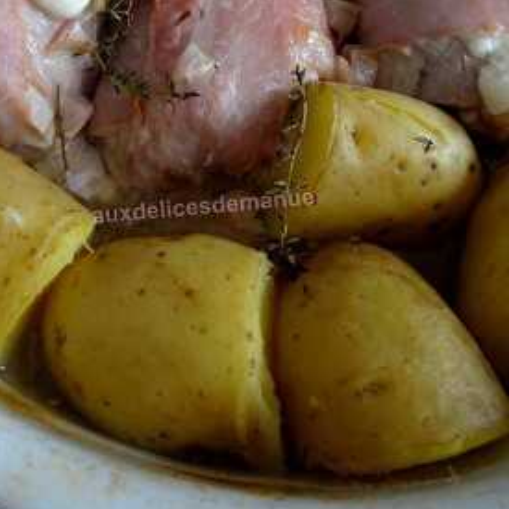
Query: What's the camera's distance to the pink raw meat at <210, 39>? [m] Format: JSON
Result: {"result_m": 0.337}
Query: How far apart, point to point, are the yellow potato at <169, 345> and point <108, 104>? [m] Format: JSON
Result: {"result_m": 0.075}
Query: Quick sanity check: the yellow potato at <169, 345> more than 0.4m out from the camera? Format: JSON
Result: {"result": false}
Query: Tell me the distance from the viewpoint to the thyme sprig at <284, 182>. [m] Format: JSON
Result: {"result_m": 0.322}
Query: I'm wondering how far the thyme sprig at <284, 182> is from the pink raw meat at <210, 39>. [m] Format: JSON
Result: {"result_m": 0.042}
Query: how far is point <17, 95> from point <422, 198> in real life
[m] Format: JSON
Result: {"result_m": 0.104}
